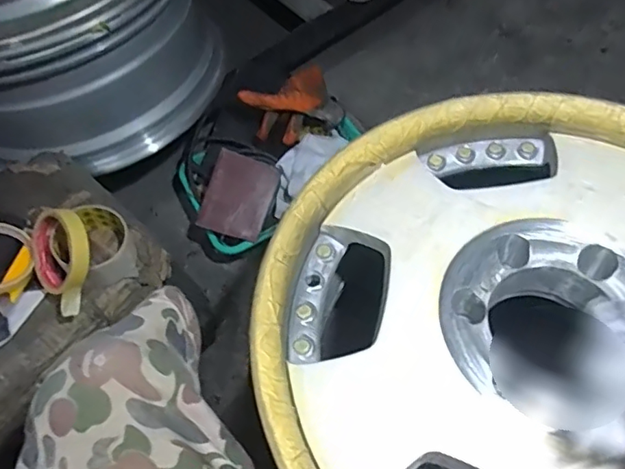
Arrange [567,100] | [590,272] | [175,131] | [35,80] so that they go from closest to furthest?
[590,272], [567,100], [35,80], [175,131]

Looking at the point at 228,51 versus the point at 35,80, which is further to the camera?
the point at 228,51

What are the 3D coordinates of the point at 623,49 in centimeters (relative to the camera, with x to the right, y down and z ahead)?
(67.5, -40.1, 117.8)

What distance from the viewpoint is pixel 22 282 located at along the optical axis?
2.017ft

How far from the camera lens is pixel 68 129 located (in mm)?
862

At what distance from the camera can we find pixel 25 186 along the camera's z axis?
0.74 metres

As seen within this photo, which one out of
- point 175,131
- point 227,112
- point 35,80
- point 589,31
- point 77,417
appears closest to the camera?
point 77,417

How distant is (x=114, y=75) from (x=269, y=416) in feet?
1.94

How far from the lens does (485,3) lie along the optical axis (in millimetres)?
1345

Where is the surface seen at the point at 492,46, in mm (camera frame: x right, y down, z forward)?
(397, -415, 1198)

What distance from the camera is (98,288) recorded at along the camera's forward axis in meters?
0.63

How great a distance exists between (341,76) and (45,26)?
2.123 feet

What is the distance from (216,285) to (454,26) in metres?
0.83

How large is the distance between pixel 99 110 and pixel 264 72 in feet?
1.04

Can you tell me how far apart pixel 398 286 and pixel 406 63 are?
820 millimetres

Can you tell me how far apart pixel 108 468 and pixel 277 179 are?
552mm

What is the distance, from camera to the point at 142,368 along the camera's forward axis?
0.38m

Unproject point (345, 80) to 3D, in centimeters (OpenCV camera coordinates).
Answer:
(7.1, -33.0, 116.5)

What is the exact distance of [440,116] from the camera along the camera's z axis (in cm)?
56.3

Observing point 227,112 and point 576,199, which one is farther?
point 227,112

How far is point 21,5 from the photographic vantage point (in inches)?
24.93

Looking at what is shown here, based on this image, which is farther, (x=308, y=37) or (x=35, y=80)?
(x=308, y=37)

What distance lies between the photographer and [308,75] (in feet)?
3.06
